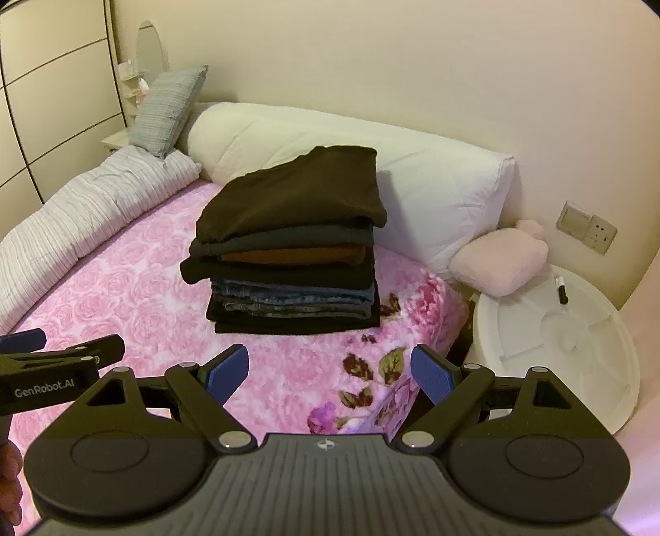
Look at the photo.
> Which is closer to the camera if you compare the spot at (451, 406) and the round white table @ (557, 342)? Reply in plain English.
The spot at (451, 406).
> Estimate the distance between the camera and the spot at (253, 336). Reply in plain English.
Close to 59.5 centimeters.
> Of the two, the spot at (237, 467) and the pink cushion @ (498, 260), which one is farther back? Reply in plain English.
The pink cushion @ (498, 260), by depth.
